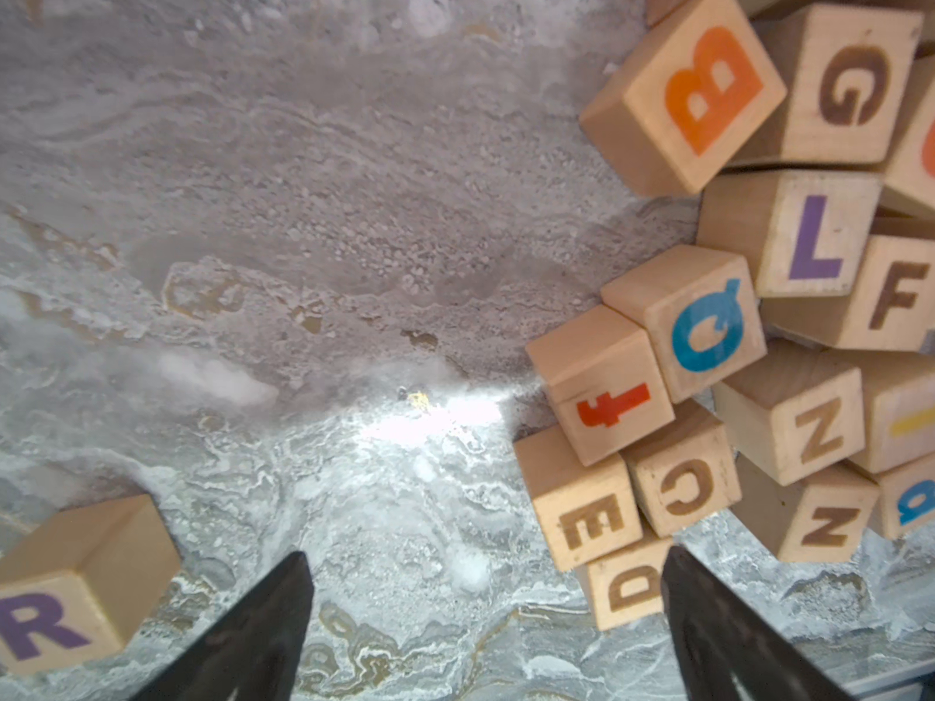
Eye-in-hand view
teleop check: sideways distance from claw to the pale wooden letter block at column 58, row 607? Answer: Left: 4in
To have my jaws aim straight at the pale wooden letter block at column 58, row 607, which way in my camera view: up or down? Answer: Down
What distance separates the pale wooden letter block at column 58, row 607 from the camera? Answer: About 4in
